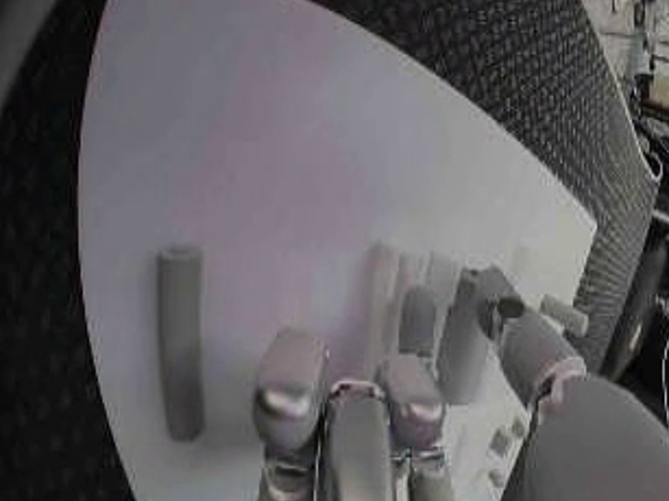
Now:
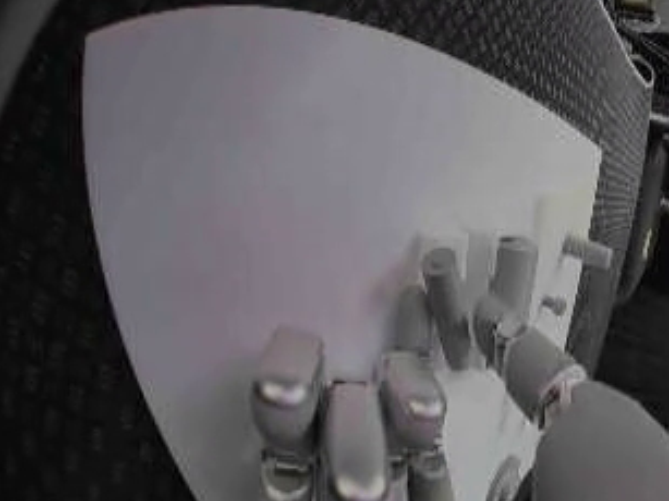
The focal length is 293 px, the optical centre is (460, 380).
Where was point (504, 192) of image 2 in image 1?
[486, 234]
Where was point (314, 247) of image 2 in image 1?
[283, 223]
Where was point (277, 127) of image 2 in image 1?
[272, 100]
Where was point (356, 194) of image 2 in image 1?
[333, 187]
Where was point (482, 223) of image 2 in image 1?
[455, 252]
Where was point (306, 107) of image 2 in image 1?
[302, 91]
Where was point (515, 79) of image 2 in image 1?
[514, 127]
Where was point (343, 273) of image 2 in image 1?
[306, 258]
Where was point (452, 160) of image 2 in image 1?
[436, 185]
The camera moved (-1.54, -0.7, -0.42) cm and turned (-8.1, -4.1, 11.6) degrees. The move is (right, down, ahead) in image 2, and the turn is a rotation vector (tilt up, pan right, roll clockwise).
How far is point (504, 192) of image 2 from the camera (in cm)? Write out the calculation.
Same point in image 1: (486, 234)
Lens distortion: too large to triangulate
Depth ≈ 16.0 cm
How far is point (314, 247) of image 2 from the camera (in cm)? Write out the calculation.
Same point in image 1: (283, 223)
Lens distortion: too large to triangulate
Depth ≈ 8.9 cm
